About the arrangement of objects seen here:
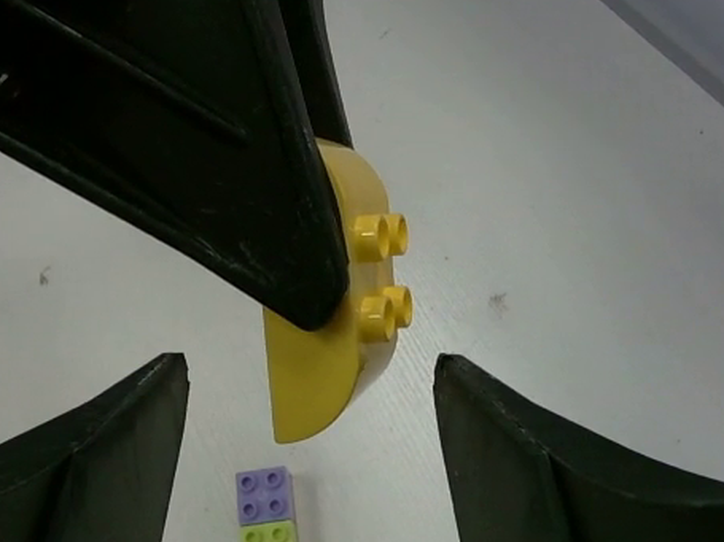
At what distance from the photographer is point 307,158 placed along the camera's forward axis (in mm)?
111

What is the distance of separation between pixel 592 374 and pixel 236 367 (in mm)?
244

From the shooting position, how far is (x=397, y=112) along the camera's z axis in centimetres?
55.0

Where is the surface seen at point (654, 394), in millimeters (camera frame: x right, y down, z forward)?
(190, 81, 422)

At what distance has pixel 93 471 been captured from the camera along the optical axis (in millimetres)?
88

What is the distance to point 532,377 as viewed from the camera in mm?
431

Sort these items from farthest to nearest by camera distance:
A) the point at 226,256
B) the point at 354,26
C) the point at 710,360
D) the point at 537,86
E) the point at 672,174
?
the point at 354,26, the point at 537,86, the point at 672,174, the point at 710,360, the point at 226,256

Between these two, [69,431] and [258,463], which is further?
[258,463]

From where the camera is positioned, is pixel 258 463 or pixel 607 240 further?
pixel 607 240

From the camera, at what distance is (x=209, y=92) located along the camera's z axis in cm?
11.0

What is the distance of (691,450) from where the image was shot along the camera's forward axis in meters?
0.405

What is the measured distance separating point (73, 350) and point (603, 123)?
45.9 cm

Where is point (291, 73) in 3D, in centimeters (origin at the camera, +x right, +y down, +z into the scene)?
(-1.3, -3.6, 11.3)

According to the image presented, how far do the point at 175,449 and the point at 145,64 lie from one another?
0.083 metres

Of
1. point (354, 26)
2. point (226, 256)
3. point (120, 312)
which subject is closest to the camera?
point (226, 256)

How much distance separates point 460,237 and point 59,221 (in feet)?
1.089

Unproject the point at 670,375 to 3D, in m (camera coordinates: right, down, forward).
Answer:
(0.202, 0.069, 0.428)

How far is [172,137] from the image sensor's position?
0.112 meters

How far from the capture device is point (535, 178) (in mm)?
508

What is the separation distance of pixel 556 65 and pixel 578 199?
142mm

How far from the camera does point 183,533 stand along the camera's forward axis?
1.280 ft

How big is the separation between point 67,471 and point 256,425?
0.353m

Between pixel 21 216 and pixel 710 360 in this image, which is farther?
pixel 21 216
